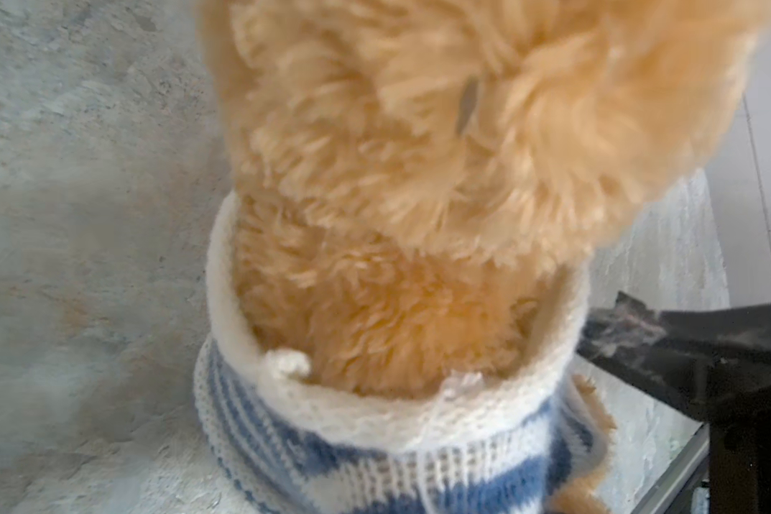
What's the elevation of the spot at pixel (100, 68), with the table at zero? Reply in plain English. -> Its height is 0.0cm.
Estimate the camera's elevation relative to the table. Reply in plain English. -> The camera is at 17.3cm.
